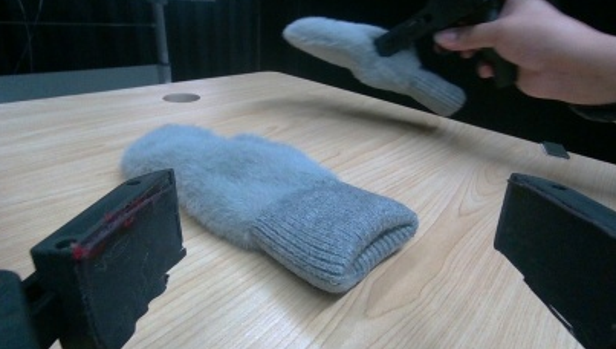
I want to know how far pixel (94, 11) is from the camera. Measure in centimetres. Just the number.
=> 134.9
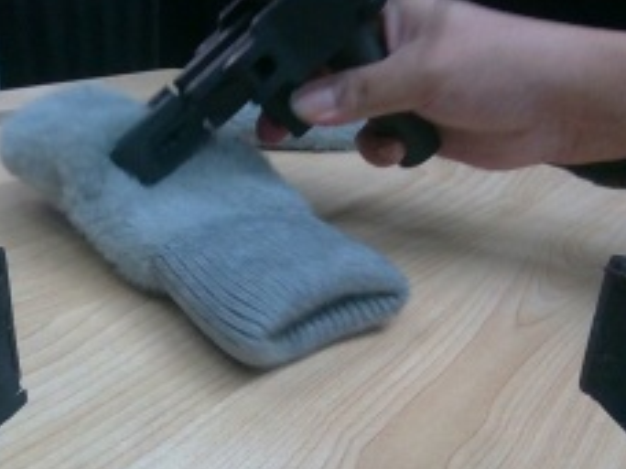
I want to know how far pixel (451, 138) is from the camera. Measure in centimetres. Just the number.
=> 28.1
